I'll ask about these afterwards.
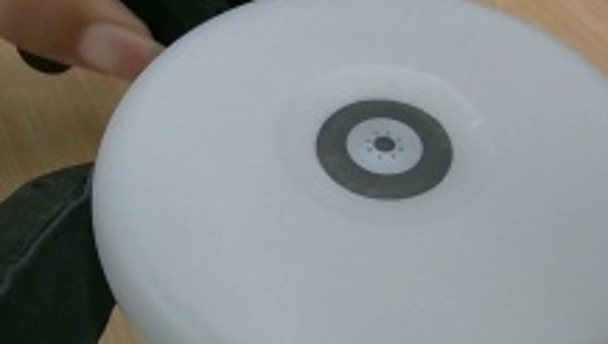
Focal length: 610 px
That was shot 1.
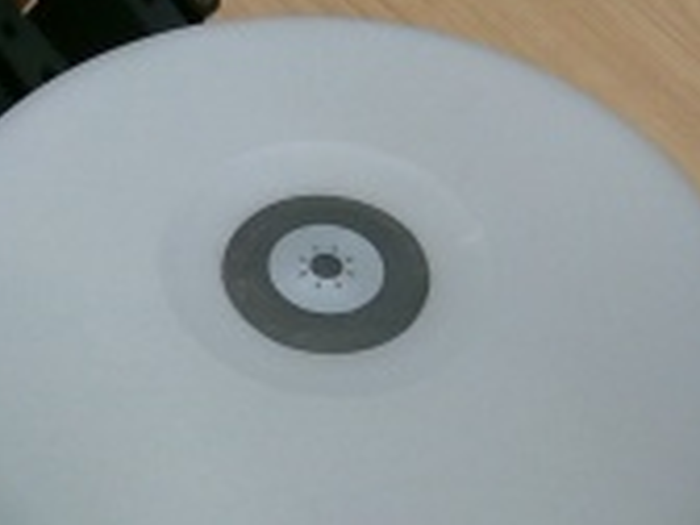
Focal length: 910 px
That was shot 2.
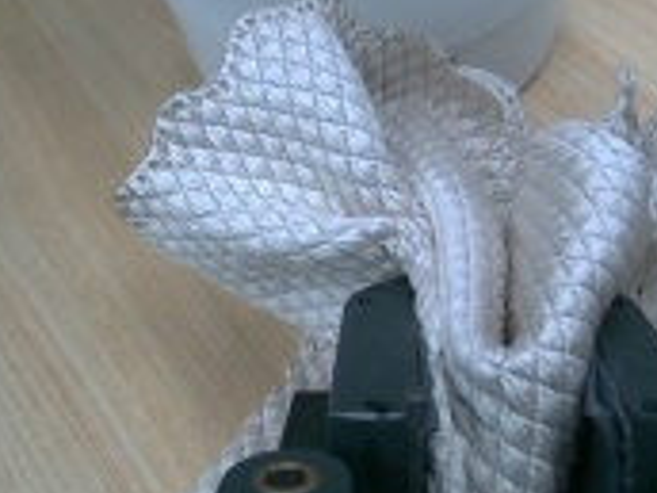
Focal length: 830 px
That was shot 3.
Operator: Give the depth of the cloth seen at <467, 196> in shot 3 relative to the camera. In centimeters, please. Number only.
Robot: 9.5
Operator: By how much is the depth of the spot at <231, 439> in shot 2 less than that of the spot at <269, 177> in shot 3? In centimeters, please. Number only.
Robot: 3.1
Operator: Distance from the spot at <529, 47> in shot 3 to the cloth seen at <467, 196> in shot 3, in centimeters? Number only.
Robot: 8.4
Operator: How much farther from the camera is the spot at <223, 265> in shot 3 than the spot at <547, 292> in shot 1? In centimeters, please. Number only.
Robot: 4.1
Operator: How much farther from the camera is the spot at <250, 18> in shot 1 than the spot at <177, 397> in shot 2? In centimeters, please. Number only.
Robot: 2.0
